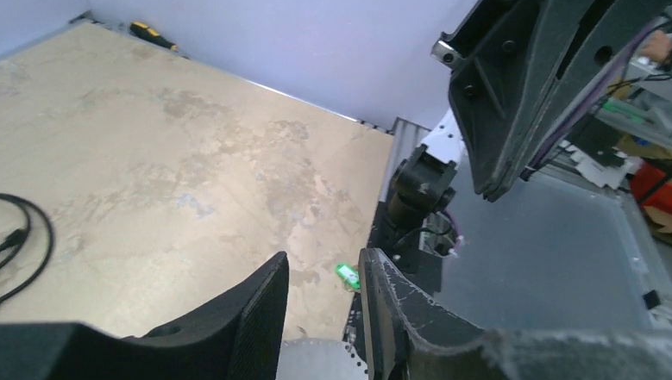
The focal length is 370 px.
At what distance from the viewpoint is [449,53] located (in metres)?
0.211

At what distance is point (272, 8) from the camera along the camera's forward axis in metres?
0.744

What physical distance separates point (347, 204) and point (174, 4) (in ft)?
1.898

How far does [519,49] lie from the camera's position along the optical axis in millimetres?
182

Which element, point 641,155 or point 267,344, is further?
point 641,155

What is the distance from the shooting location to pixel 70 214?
0.500 metres

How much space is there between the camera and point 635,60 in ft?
2.066

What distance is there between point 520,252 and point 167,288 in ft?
1.869

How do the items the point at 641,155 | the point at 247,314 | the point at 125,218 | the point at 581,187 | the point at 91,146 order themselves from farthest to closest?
the point at 641,155 → the point at 581,187 → the point at 91,146 → the point at 125,218 → the point at 247,314

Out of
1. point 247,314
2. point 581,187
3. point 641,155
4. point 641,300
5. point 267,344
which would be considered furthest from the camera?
point 641,155

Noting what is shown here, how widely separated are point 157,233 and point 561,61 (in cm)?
50.5

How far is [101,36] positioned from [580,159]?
1142mm

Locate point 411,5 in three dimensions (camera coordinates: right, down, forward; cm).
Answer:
(13.7, -33.5, 66.8)

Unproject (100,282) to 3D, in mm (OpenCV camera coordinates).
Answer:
(-282, 111, 451)

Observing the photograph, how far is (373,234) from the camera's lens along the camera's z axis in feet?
1.962

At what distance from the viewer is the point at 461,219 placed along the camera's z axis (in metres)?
0.668

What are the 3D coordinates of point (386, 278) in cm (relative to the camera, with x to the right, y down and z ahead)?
(1.5, 2.6, 10.9)

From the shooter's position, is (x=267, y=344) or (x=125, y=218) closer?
(x=267, y=344)

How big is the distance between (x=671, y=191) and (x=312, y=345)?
2732mm

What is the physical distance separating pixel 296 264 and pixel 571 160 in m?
0.768

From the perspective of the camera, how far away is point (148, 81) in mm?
724

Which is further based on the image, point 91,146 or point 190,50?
point 190,50

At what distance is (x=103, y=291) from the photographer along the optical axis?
444 mm
